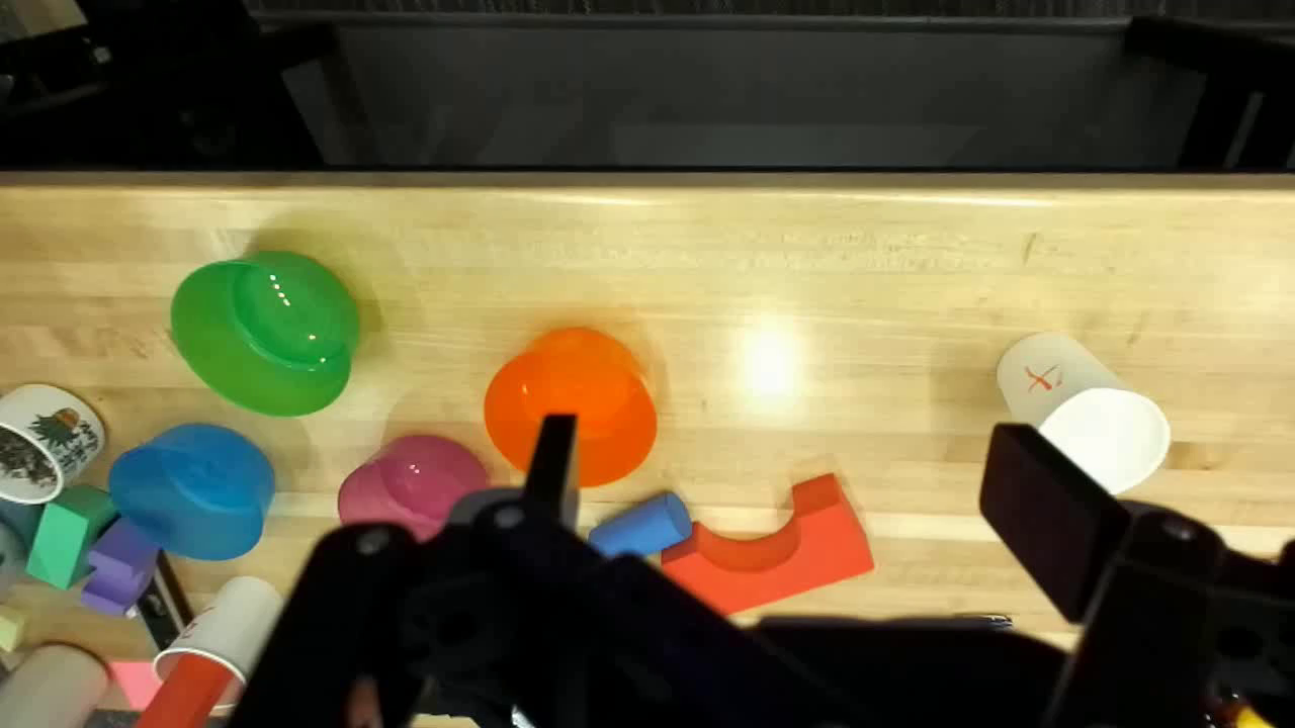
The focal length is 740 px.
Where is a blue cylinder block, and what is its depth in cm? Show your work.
Position in the image: (641, 525)
Edge pixels: (628, 507), (653, 554)
Size in pixels = √((653 − 628)² + (554 − 507)²) = 53 px
Physical size ≈ 4.0 cm
Distance from the camera = focal length × physical size ÷ size in pixels = 740 × 4.0 ÷ 53 = 55.8 cm
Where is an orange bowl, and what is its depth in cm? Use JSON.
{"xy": [577, 395], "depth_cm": 54.2}
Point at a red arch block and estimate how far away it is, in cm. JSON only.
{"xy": [798, 556], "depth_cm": 56.6}
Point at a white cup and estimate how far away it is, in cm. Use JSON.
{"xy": [1051, 375], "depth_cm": 45.2}
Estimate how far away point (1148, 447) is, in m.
0.428
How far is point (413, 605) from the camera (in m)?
0.103
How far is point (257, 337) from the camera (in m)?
0.534
